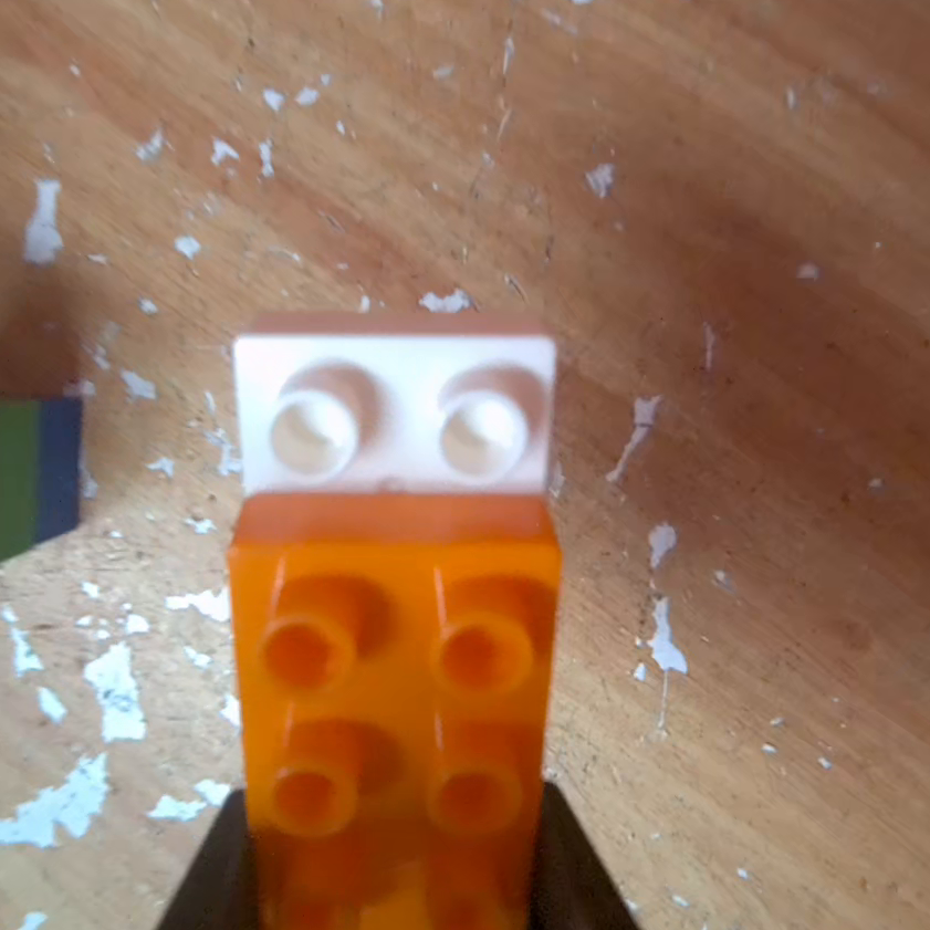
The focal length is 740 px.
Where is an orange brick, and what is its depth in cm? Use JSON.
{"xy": [393, 677], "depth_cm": 7.5}
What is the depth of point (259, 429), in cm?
7.9
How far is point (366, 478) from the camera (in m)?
0.078
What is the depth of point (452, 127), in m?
0.177
